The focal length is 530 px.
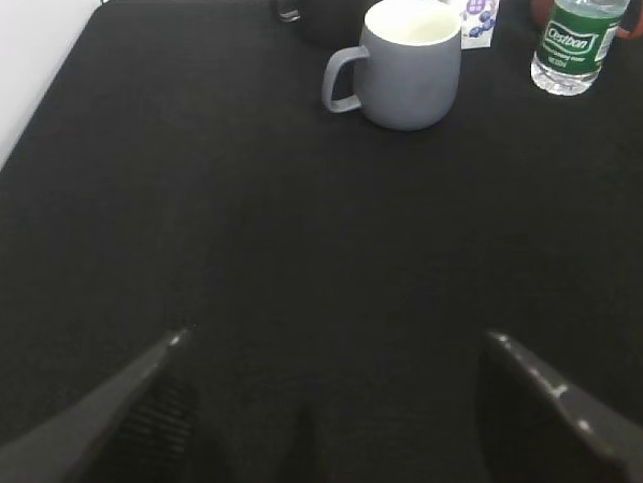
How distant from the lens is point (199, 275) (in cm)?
35.7

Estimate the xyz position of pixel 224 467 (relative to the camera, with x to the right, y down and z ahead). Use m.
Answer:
(-0.050, 0.116, 0.278)

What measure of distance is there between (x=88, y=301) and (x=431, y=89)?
30.9 cm

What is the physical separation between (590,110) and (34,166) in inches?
18.86

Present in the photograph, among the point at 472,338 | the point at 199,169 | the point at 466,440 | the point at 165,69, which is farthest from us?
the point at 165,69

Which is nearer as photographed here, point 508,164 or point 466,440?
point 466,440

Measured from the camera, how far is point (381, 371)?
0.31 metres

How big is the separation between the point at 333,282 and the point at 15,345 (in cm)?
19.8

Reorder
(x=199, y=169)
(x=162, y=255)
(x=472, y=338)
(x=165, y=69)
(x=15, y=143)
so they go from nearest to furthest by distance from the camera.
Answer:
(x=472, y=338)
(x=162, y=255)
(x=199, y=169)
(x=15, y=143)
(x=165, y=69)

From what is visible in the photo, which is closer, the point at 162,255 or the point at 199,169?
the point at 162,255

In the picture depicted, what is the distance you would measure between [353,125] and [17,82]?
12.08 inches

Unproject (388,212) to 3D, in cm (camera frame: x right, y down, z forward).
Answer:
(5.0, -2.2, 39.4)

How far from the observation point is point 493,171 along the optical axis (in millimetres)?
422

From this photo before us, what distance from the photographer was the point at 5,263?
0.37 metres

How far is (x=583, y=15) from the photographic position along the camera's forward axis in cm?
43.9

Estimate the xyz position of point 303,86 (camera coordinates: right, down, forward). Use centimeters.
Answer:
(-1.7, -14.8, 50.2)

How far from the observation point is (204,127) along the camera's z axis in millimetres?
463

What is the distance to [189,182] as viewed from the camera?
417 millimetres

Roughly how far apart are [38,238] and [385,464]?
0.926 ft

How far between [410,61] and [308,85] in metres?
0.12

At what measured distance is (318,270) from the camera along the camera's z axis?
1.177ft

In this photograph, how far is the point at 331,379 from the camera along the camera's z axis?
0.31 meters

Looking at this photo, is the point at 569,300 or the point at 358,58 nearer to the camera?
the point at 569,300
